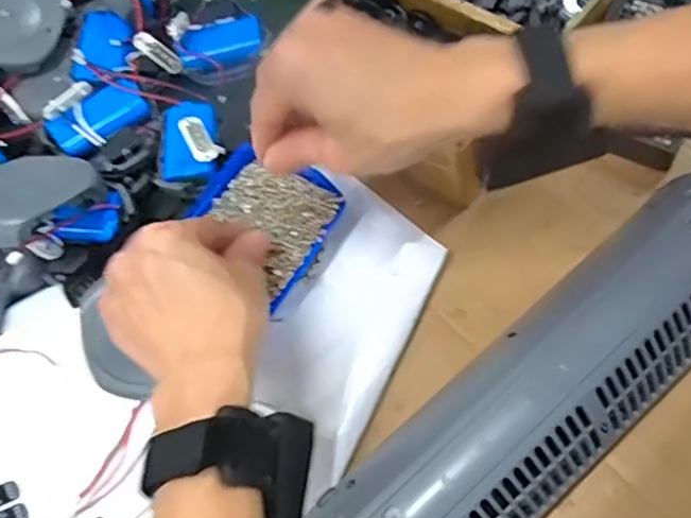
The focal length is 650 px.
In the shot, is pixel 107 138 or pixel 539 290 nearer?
pixel 539 290

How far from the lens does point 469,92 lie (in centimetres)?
27.3

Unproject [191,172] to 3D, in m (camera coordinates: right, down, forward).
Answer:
(-0.104, -0.060, 0.468)

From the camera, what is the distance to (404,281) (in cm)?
41.6

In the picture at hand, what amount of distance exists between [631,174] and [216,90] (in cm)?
32.7

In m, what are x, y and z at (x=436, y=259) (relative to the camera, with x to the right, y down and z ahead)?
(0.061, 0.000, 0.419)

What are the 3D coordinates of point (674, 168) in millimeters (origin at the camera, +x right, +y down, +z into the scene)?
(224, -62, 413)

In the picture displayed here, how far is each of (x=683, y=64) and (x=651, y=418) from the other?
212 millimetres

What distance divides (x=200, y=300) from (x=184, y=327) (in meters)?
0.014

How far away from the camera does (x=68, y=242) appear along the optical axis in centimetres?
48.5

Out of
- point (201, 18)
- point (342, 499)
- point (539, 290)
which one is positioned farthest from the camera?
point (201, 18)

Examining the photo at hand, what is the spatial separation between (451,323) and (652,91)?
0.204 metres

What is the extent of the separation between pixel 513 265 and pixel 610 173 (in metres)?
0.098

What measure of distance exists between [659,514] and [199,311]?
271 millimetres

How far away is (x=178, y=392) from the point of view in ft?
1.007

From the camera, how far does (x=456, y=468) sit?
30.4cm

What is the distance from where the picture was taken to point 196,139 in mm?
439

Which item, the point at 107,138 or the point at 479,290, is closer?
the point at 479,290

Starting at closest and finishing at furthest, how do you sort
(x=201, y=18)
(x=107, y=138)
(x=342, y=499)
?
1. (x=342, y=499)
2. (x=107, y=138)
3. (x=201, y=18)

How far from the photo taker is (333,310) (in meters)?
0.436

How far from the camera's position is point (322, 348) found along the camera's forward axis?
42.9 cm

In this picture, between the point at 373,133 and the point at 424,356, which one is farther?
the point at 424,356

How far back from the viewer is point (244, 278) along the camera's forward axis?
0.353m
